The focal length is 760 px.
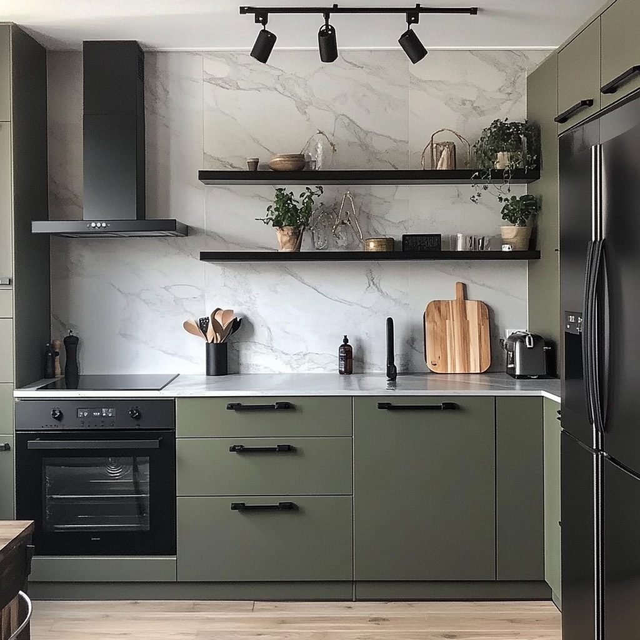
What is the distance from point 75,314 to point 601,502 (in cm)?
274

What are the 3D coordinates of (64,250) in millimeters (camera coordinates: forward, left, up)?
(3926, 1320, 359)

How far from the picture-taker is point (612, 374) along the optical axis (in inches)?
82.7

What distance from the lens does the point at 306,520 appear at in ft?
10.9

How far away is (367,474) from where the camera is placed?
3326 millimetres

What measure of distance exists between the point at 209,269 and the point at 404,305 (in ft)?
3.39

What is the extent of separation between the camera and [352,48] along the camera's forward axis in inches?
153

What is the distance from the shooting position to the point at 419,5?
10.3ft

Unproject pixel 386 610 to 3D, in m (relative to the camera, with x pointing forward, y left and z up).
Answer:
(3.29, -0.29, -1.26)

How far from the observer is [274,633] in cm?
308

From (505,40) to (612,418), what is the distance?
91.0 inches

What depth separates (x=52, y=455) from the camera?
3355 millimetres

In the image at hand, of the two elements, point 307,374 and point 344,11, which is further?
point 307,374

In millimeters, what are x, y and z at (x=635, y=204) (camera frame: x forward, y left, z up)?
(1947, -808, 297)

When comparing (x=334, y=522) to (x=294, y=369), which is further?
(x=294, y=369)

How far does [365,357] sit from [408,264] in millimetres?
534

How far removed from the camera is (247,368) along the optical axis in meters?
3.96

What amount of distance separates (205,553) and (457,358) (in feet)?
5.15

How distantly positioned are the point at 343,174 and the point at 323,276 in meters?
0.56

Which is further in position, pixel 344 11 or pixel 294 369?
pixel 294 369

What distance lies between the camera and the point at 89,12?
3.33 m
